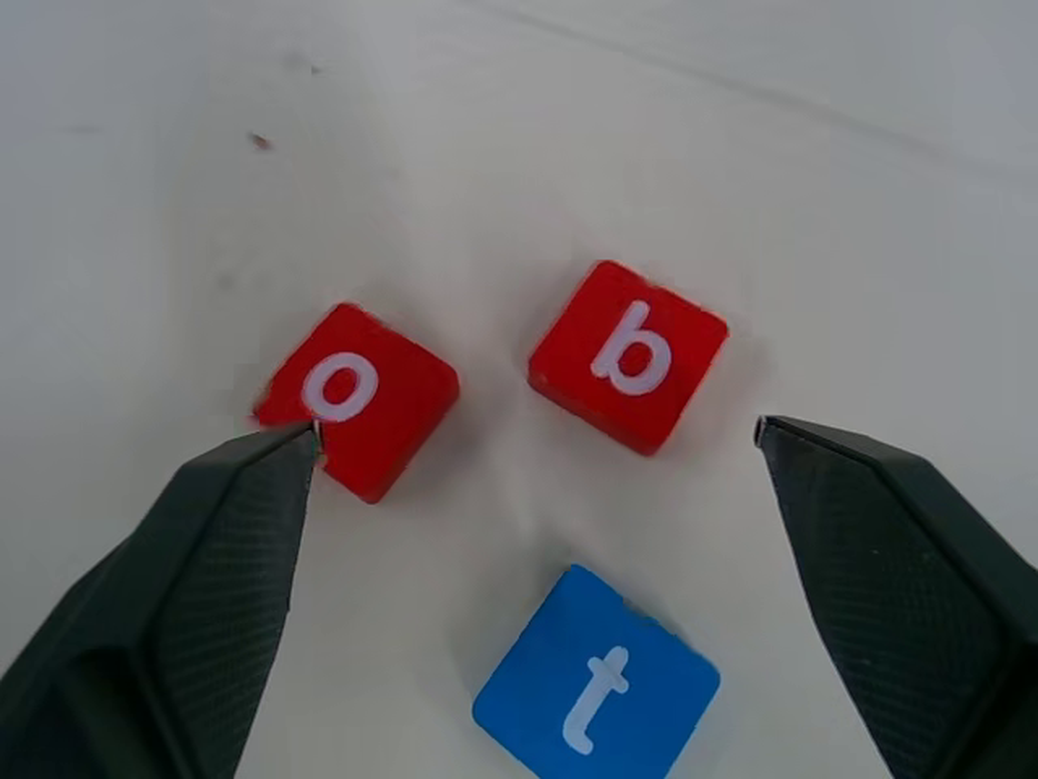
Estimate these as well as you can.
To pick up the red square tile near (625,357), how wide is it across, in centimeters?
about 3.2 cm
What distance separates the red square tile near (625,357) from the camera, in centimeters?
about 13.5 cm
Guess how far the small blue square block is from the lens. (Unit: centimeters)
about 11.4 cm
